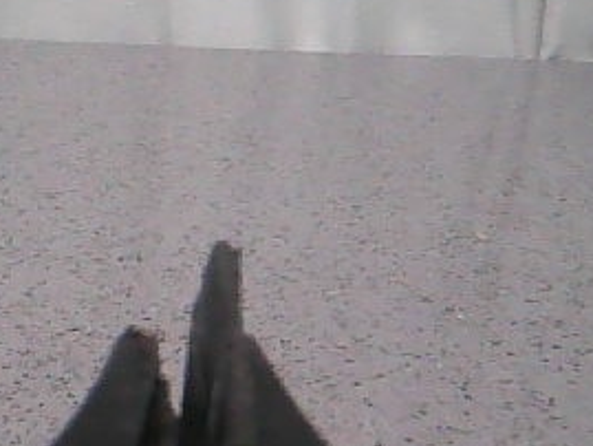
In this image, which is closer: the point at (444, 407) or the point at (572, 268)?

The point at (444, 407)

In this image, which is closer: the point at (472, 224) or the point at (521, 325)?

The point at (521, 325)

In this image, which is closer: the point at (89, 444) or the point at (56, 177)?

The point at (89, 444)

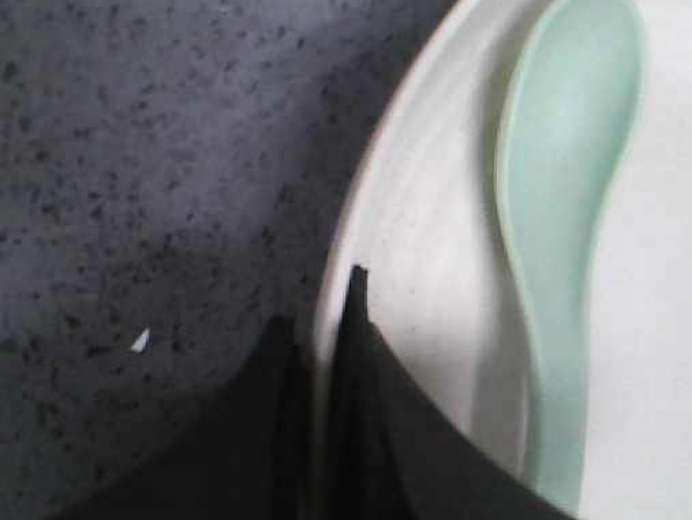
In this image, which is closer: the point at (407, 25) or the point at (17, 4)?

The point at (17, 4)

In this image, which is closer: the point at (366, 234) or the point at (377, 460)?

The point at (377, 460)

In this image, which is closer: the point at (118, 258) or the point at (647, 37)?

The point at (118, 258)

